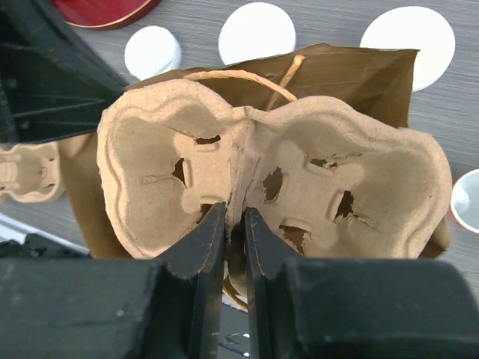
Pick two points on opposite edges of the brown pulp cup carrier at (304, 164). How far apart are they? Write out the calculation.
Actual size ≈ 18.1 cm
Opposite edges: (98, 164), (447, 164)
Size in the image = 447 - 98 = 349 px
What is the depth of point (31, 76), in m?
0.15
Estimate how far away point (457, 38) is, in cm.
38.9
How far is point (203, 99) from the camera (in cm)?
13.5
